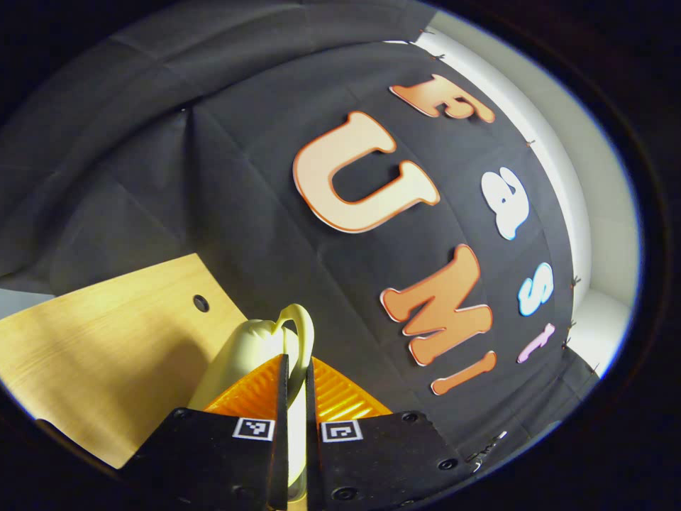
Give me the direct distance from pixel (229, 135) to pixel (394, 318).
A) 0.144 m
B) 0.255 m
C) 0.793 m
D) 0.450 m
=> C
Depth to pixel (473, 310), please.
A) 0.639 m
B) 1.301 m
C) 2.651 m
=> A
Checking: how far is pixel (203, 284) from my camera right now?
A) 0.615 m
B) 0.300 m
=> A
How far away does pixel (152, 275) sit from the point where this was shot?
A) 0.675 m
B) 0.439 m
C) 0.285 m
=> B
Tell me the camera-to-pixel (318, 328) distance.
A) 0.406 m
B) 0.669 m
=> B
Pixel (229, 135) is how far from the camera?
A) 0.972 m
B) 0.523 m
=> B
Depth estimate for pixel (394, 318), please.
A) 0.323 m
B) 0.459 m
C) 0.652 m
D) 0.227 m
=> C
